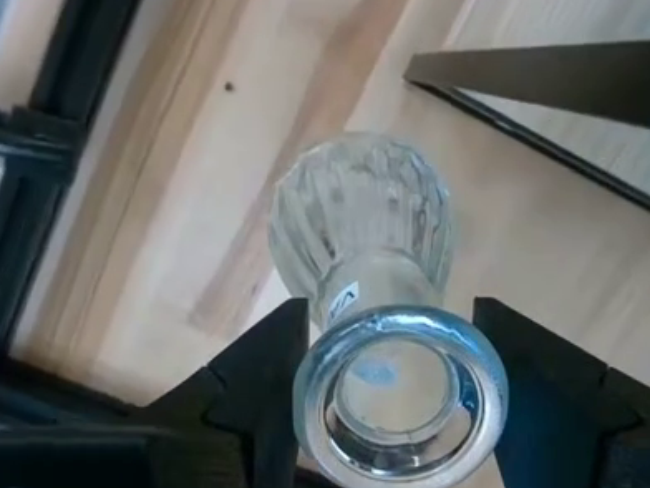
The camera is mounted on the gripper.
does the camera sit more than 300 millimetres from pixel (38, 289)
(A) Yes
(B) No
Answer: B
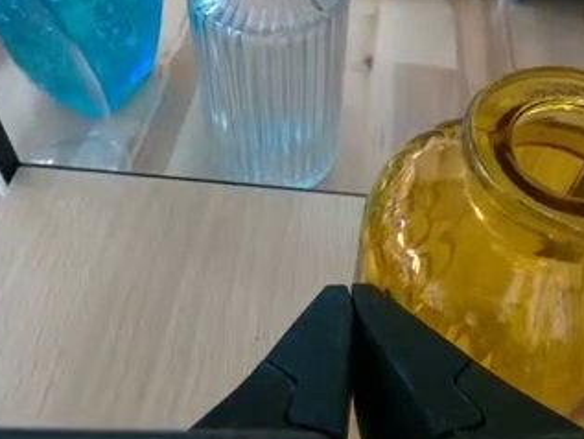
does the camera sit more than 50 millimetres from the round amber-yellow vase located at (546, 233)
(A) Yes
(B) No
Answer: A
